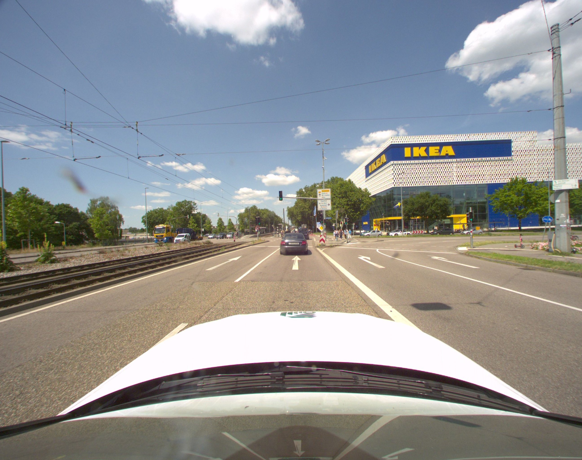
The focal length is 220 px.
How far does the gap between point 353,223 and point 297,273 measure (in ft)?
187

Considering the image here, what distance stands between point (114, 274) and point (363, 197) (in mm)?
62921

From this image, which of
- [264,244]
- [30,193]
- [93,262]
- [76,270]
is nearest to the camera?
[76,270]

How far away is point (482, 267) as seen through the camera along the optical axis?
28.0 ft

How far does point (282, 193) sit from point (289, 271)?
1828 centimetres

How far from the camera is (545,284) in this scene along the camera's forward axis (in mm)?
5845

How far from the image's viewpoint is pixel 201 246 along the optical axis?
26337 millimetres

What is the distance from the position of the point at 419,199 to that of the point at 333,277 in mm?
57108

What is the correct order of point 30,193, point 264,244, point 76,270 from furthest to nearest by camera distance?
1. point 30,193
2. point 264,244
3. point 76,270

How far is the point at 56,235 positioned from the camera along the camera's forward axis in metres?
53.5

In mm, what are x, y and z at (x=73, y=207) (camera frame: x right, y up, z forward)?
(-60417, 5624, 59520)

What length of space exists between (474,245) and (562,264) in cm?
1549

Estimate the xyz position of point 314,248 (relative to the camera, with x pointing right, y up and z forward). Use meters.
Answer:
(1.67, -1.70, 19.28)

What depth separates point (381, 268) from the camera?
843cm

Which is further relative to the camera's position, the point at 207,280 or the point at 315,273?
the point at 315,273

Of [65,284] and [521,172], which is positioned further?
[521,172]

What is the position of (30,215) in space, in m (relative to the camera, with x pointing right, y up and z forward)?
(-32.97, 1.66, 27.10)

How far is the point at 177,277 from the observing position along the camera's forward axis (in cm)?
727

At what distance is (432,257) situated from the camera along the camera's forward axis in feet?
39.3

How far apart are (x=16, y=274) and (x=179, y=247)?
15.2 meters

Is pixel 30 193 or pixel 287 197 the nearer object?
pixel 287 197

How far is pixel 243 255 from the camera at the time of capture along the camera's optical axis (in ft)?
45.9

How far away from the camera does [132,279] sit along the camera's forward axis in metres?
7.07
